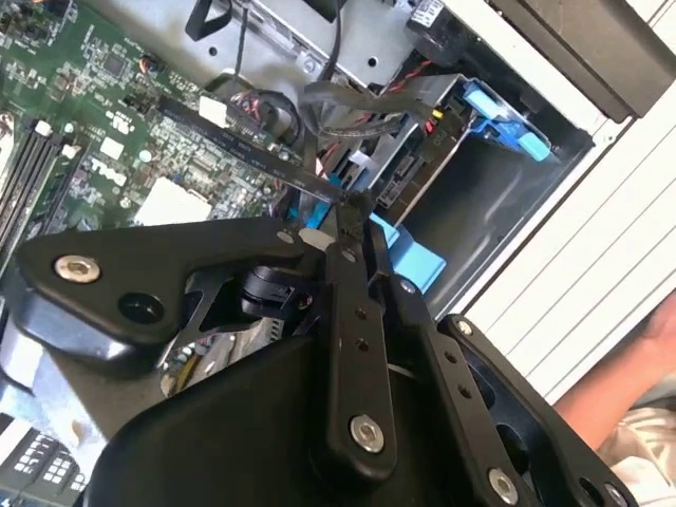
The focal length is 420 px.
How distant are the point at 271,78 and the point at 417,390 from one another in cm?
27.7

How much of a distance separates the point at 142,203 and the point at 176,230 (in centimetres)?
25.9

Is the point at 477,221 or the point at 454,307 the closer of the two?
the point at 454,307

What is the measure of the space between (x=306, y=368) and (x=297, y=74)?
274mm

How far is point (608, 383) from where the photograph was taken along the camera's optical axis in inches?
22.08

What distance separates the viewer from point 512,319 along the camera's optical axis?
1.377 feet

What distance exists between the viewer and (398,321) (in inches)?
4.25

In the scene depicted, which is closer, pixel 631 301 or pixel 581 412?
pixel 631 301

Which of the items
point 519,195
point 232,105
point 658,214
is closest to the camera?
point 519,195

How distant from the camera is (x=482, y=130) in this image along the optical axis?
0.22m

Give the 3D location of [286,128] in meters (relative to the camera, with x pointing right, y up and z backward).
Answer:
(-0.038, 0.094, -0.316)

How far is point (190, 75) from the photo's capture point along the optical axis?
0.991ft

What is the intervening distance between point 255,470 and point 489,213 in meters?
0.21

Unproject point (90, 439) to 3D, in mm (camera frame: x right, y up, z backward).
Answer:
(-36, -27, -61)

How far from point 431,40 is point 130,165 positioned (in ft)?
0.77

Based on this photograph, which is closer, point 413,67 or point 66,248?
point 66,248

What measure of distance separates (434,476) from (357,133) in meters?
0.17

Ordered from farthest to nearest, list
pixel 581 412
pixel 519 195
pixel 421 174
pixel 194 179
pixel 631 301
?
1. pixel 581 412
2. pixel 631 301
3. pixel 194 179
4. pixel 519 195
5. pixel 421 174

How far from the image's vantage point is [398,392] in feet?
0.28

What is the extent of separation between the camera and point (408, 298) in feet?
0.38

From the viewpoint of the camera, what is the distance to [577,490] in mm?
77

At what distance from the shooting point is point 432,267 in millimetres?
213

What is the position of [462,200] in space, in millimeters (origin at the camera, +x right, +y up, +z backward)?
(79, 34, -266)
